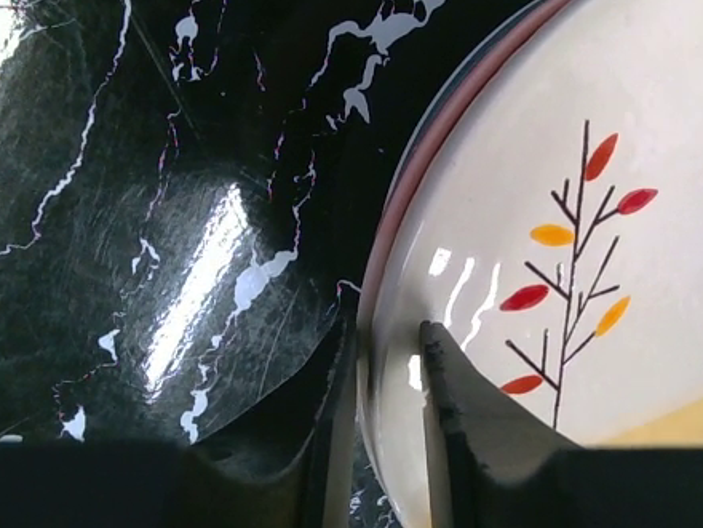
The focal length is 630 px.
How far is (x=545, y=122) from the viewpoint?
142 mm

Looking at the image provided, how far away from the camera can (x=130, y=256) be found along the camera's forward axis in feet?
0.67

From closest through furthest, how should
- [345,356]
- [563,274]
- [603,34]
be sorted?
[345,356] → [603,34] → [563,274]

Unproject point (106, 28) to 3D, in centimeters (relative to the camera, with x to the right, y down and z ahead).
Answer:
(-6.8, -6.5, 17.7)

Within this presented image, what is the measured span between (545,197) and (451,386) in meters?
0.07

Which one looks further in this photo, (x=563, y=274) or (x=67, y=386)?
(x=67, y=386)

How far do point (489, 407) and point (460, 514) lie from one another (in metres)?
0.02

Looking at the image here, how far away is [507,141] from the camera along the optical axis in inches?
5.50

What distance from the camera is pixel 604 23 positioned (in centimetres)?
13.9

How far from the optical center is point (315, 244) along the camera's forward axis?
22.5 centimetres

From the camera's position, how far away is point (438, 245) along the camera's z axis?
0.14 m

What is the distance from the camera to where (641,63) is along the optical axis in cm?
14.7

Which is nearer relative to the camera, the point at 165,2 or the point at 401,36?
the point at 165,2

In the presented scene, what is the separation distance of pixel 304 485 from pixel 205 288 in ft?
0.53

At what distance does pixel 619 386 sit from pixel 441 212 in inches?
3.86

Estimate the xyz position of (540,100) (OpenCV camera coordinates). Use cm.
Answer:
(4.4, -3.8, 14.0)

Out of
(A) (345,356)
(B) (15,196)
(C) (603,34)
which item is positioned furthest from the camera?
(B) (15,196)

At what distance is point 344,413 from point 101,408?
0.15 m

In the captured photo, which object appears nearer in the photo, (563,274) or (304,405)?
(304,405)

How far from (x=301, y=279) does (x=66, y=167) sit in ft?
0.28

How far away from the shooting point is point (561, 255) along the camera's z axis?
16.0 cm

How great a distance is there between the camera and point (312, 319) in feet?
0.78

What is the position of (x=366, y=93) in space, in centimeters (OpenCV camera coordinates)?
(0.5, -5.7, 20.8)
